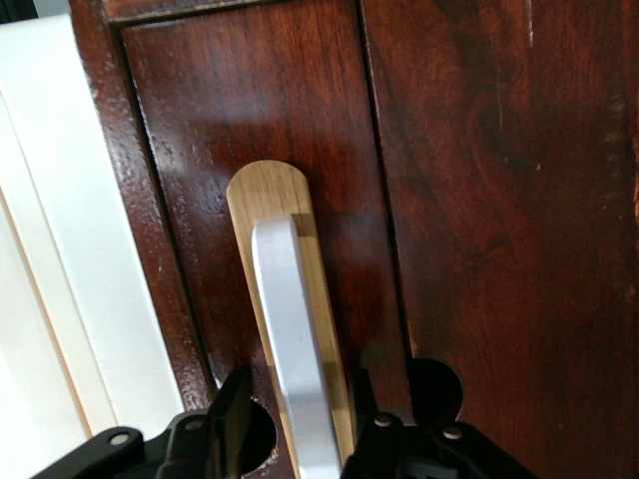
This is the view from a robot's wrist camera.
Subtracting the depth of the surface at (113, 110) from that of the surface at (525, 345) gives 3.1 cm.
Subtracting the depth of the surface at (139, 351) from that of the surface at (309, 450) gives -2.3 cm.
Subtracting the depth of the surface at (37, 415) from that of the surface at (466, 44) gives -2.3 cm.
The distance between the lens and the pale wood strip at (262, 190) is 14.0 cm.
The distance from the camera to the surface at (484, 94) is 14.1 cm.
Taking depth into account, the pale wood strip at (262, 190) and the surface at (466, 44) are 8.9 cm apart.
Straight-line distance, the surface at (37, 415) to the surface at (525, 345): 20.7 cm.
